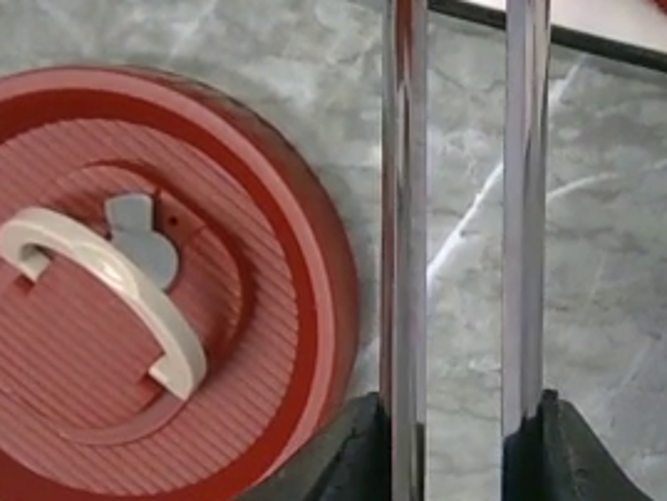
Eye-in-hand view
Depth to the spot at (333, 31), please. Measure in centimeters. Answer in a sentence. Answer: The estimated depth of the spot at (333, 31) from the camera is 23.1 centimeters.
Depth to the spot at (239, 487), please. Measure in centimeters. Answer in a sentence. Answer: The estimated depth of the spot at (239, 487) from the camera is 23.6 centimeters.
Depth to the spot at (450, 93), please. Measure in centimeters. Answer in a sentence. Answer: The estimated depth of the spot at (450, 93) from the camera is 22.7 centimeters.
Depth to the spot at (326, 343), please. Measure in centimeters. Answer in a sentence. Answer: The estimated depth of the spot at (326, 343) from the camera is 22.5 centimeters.
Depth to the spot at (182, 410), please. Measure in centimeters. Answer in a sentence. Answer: The estimated depth of the spot at (182, 410) from the camera is 24.2 centimeters.
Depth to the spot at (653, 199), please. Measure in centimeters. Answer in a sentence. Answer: The estimated depth of the spot at (653, 199) from the camera is 22.1 centimeters.
